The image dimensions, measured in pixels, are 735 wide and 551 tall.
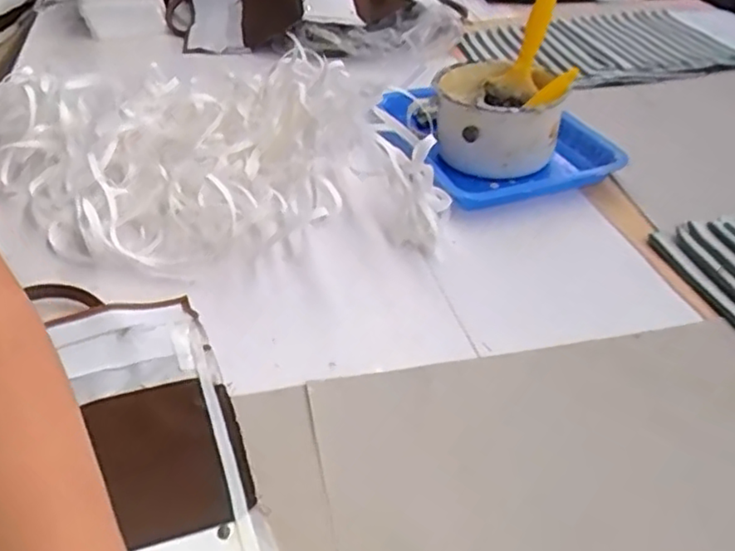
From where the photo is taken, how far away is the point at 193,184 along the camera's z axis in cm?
66.6

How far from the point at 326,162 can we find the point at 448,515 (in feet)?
1.39

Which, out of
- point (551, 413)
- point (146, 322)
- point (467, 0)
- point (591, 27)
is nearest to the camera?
point (551, 413)

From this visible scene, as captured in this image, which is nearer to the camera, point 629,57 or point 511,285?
point 511,285

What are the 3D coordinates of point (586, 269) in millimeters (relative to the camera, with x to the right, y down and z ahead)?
(215, -6, 640)

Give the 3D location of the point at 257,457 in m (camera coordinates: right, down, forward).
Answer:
(-0.074, 0.122, 0.437)

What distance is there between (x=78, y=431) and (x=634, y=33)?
1.05m

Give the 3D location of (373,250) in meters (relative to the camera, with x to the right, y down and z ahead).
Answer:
(0.006, -0.025, 0.650)

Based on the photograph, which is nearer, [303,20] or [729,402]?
[729,402]

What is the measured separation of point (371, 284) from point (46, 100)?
1.507ft

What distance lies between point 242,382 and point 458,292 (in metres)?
0.30

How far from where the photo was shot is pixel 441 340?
54.7cm

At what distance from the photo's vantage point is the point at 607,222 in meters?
0.66

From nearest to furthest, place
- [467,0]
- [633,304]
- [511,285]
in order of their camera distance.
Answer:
[633,304], [511,285], [467,0]

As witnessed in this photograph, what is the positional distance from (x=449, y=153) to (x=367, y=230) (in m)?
0.16

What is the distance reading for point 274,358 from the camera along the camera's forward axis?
525mm

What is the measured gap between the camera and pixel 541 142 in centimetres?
69.6

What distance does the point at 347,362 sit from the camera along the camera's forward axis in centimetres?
52.1

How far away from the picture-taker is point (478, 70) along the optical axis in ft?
2.58

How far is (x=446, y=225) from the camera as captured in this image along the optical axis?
709 mm

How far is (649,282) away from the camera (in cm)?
60.3

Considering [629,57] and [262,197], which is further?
[629,57]

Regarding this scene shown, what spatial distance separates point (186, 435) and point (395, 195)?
32.8 cm
